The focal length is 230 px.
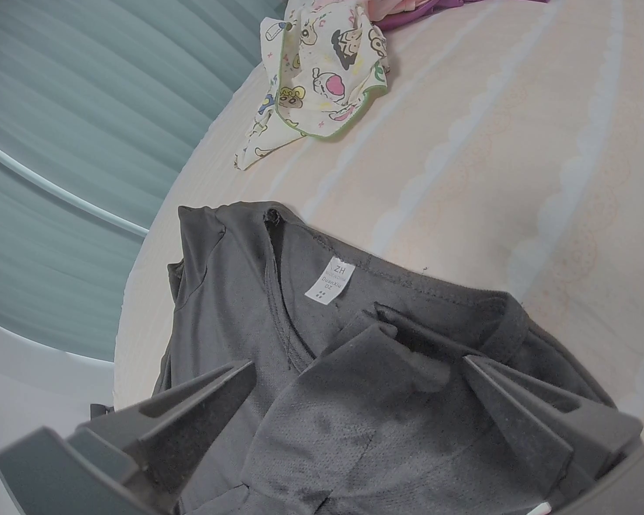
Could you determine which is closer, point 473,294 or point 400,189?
point 473,294

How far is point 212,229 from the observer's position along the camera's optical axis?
11.69 inches

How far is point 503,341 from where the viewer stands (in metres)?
0.072

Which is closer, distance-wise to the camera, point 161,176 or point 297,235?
point 297,235

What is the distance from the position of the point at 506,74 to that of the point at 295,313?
243 millimetres

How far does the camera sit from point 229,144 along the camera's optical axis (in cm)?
48.9

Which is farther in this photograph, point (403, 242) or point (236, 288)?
point (236, 288)

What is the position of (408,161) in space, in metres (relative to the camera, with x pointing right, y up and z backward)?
(0.059, 0.067, -0.141)

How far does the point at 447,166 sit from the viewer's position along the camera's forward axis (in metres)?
0.121

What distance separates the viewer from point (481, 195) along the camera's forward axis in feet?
0.336

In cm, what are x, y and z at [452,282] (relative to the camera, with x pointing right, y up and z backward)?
(6.4, -1.3, -10.1)

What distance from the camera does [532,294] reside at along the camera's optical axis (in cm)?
7.4

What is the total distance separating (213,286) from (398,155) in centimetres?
22.6

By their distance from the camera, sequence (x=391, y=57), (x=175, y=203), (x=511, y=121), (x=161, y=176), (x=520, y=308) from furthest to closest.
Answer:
1. (x=161, y=176)
2. (x=175, y=203)
3. (x=391, y=57)
4. (x=511, y=121)
5. (x=520, y=308)

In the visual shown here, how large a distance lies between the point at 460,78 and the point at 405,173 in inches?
4.24

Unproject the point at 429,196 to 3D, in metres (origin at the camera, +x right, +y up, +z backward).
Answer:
(0.064, 0.037, -0.124)

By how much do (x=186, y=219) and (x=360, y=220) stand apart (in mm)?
271

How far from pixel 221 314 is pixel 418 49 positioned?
0.355 metres

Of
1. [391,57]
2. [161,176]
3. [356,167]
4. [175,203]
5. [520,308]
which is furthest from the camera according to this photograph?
[161,176]

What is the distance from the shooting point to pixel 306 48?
0.209 m

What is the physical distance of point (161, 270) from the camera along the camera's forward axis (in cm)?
51.9

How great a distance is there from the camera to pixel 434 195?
122 mm

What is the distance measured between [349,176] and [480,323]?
0.139 metres
